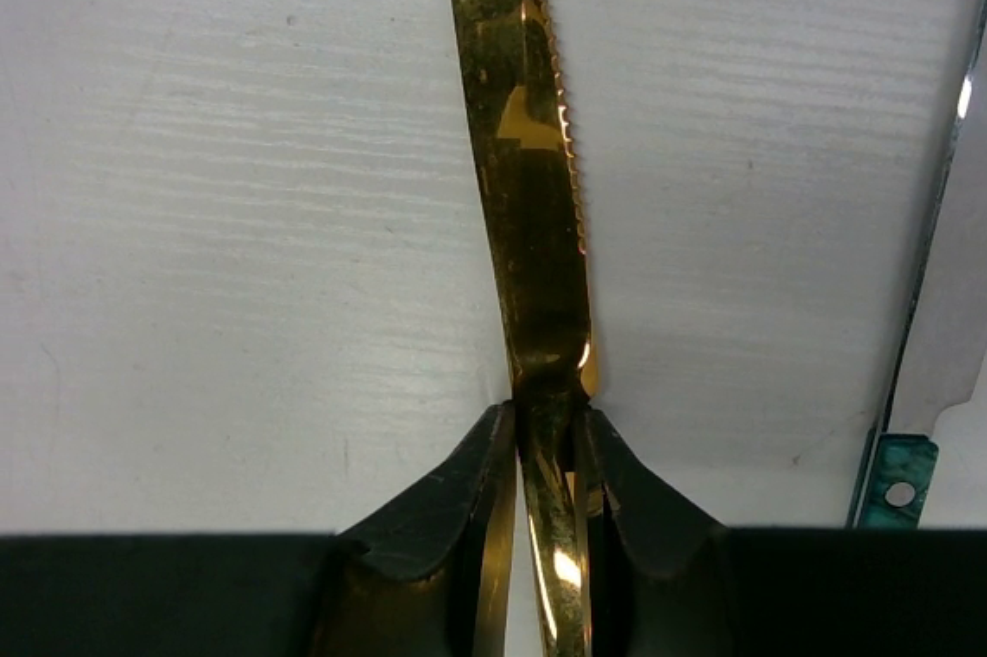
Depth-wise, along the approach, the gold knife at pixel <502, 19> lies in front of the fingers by 3.7 cm.
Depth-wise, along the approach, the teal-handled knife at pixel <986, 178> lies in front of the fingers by 2.3 cm.
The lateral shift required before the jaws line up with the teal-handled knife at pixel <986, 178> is 8.3 cm right.
